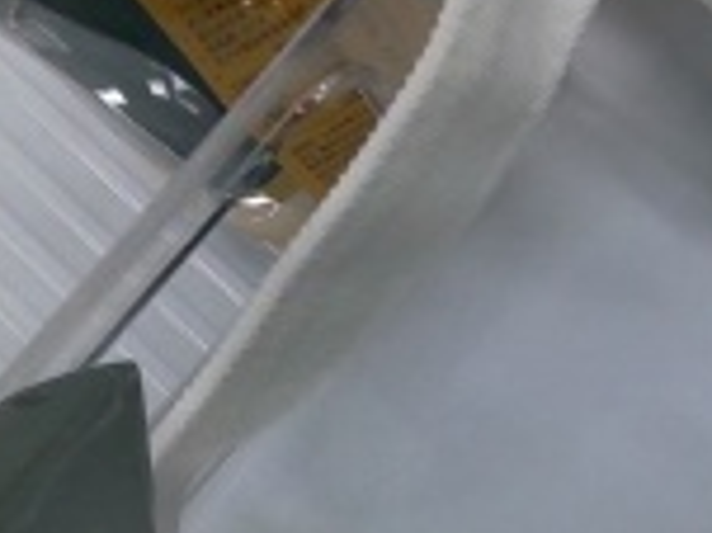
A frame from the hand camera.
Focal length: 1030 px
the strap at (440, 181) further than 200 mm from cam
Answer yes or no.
No.
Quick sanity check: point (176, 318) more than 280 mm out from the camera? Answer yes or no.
No.
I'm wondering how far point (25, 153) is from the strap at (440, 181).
About 113 mm.
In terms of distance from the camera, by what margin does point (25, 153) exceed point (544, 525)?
About 41 mm.
